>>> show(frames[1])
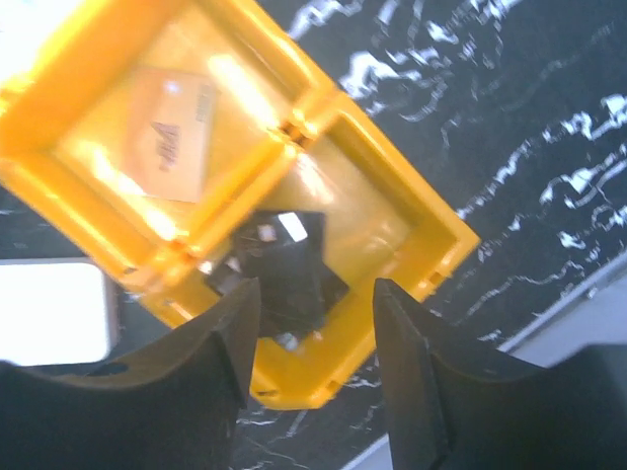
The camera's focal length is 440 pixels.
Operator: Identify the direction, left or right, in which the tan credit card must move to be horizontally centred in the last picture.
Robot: Right
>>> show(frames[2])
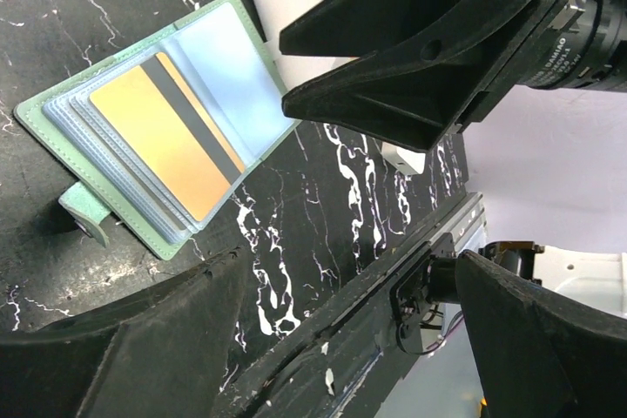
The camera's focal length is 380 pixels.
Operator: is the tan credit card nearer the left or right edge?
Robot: Left
